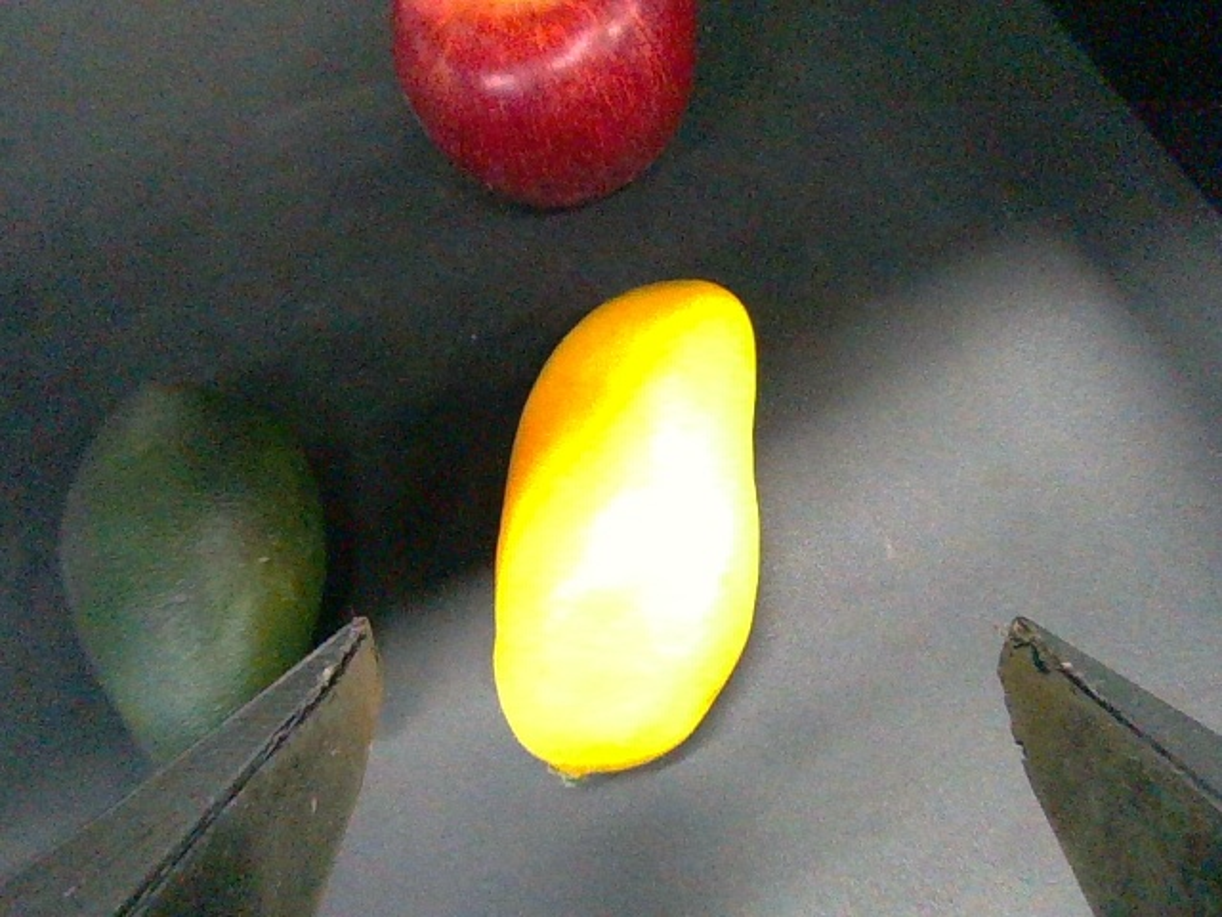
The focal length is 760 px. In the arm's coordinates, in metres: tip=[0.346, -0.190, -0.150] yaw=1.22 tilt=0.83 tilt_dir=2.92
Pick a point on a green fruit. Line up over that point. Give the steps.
Green fruit: at (191, 564)
Where the gripper would land: (687, 661)
Error right in the picture ≈ -0.107 m
Error up in the picture ≈ 0.018 m
Picture right, in the arm's axes = (cos(yaw), sin(yaw)) = (cos(1.22), sin(1.22)) = (0.344, 0.939)
Picture up, in the arm's axes = (-sin(yaw), cos(yaw)) = (-0.939, 0.344)
Move = error right × picture right + error up × picture up = -0.107 × (0.344, 0.939) + 0.018 × (-0.939, 0.344) = (-0.054, -0.094) m
Target = tip + move = (0.346, -0.190) + (-0.054, -0.094) = (0.292, -0.284) m
Distance to move = √((-0.054)² + (-0.094)²) = 0.108 m
Lined up already (within 0.02 m)? 0.108 ≥ 0.02, so no
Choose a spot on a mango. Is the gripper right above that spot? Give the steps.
Mango: at (629, 533)
Where the gripper would land: (687, 661)
Error right in the picture ≈ -0.011 m
Error up in the picture ≈ 0.025 m
Picture right, in the arm's axes = (cos(yaw), sin(yaw)) = (cos(1.22), sin(1.22)) = (0.344, 0.939)
Picture up, in the arm's axes = (-sin(yaw), cos(yaw)) = (-0.939, 0.344)
Move = error right × picture right + error up × picture up = -0.011 × (0.344, 0.939) + 0.025 × (-0.939, 0.344) = (-0.027, -0.002) m
Target = tip + move = (0.346, -0.190) + (-0.027, -0.002) = (0.319, -0.192) m
Distance to move = √((-0.027)² + (-0.002)²) = 0.027 m
Lined up (within 0.02 m)? 0.027 ≥ 0.02, so no
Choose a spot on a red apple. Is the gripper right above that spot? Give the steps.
Red apple: at (547, 85)
Where the gripper would land: (687, 661)
Error right in the picture ≈ -0.029 m
Error up in the picture ≈ 0.126 m
Picture right, in the arm's axes = (cos(yaw), sin(yaw)) = (cos(1.22), sin(1.22)) = (0.344, 0.939)
Picture up, in the arm's axes = (-sin(yaw), cos(yaw)) = (-0.939, 0.344)
Move = error right × picture right + error up × picture up = -0.029 × (0.344, 0.939) + 0.126 × (-0.939, 0.344) = (-0.128, 0.016) m
Target = tip + move = (0.346, -0.190) + (-0.128, 0.016) = (0.218, -0.174) m
Distance to move = √((-0.128)² + 0.016²) = 0.129 m
Lined up (within 0.02 m)? 0.129 ≥ 0.02, so no
